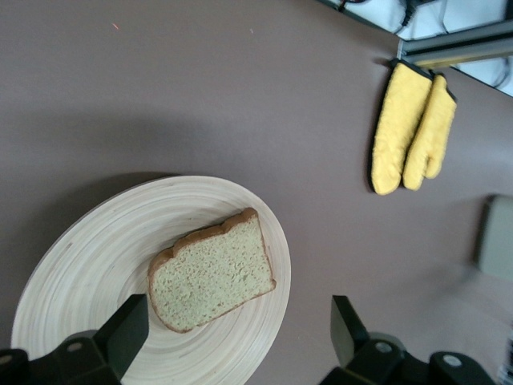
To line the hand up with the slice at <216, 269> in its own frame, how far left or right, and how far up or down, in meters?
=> left 0.039 meters / down 0.039 meters
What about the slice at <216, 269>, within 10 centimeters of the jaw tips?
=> no
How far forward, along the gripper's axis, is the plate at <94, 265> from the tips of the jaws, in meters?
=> roughly 0.131 meters
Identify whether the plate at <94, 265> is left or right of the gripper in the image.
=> left
